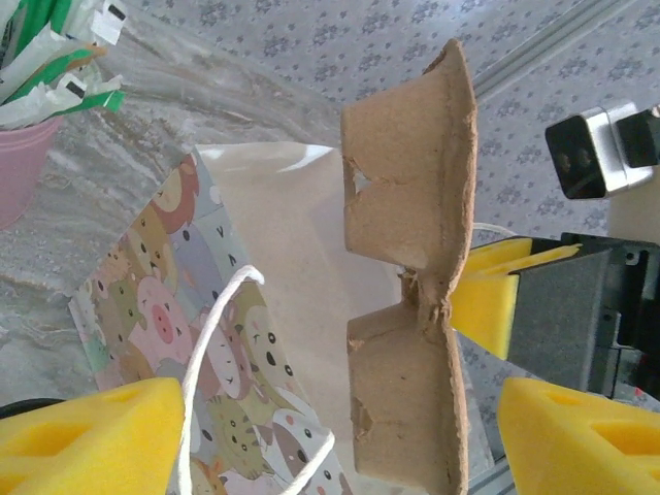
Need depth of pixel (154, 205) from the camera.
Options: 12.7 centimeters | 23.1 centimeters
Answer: 23.1 centimeters
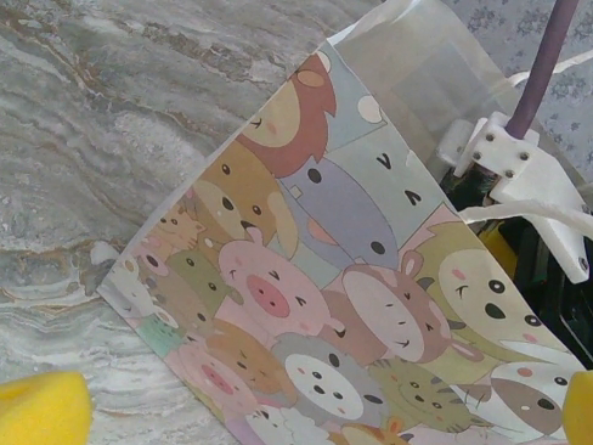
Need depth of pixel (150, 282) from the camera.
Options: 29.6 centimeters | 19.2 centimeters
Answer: 29.6 centimeters
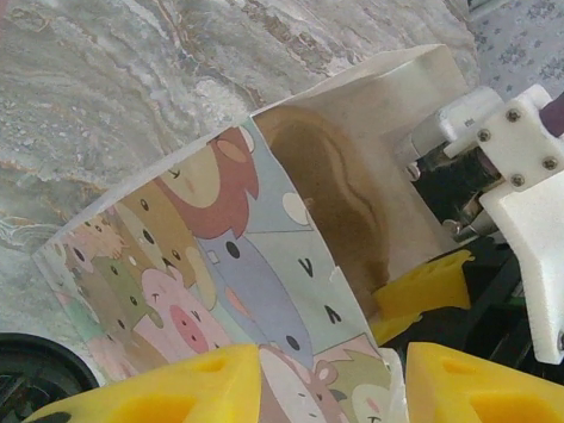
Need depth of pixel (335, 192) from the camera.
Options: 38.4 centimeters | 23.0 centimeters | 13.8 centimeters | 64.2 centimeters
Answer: 23.0 centimeters
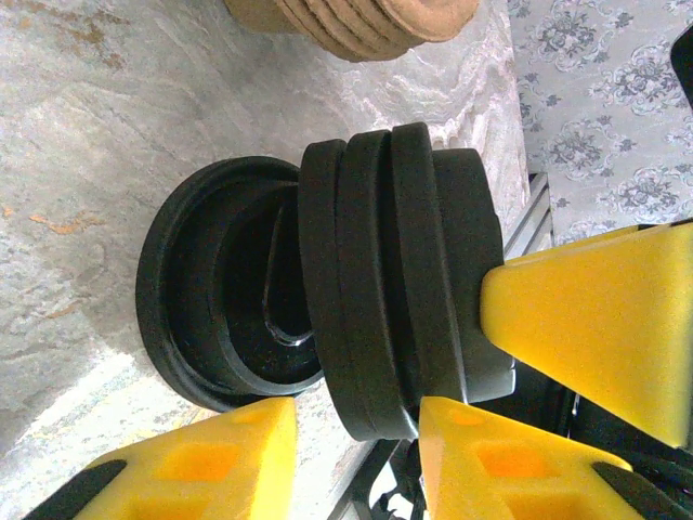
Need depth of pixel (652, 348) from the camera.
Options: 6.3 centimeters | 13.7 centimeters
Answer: 6.3 centimeters
